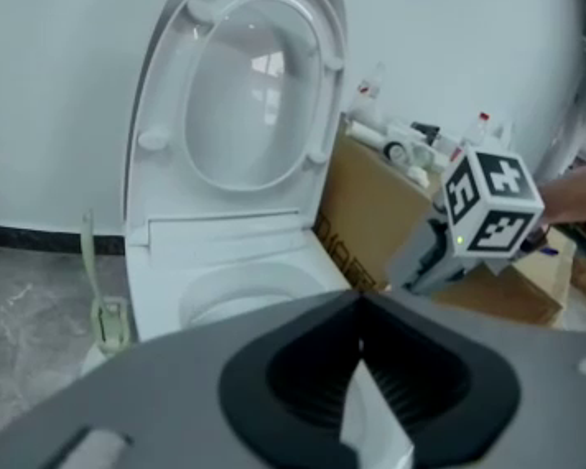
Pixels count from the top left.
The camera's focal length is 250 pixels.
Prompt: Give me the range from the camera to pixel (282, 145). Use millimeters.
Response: 488 mm

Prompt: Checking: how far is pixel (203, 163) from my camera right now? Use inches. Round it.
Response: 17 in

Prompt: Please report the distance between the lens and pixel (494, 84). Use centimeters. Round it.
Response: 97 cm

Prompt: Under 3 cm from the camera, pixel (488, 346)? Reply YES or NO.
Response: NO

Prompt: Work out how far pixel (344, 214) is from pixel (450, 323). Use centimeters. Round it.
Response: 48 cm

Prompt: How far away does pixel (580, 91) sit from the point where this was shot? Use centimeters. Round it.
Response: 165 cm

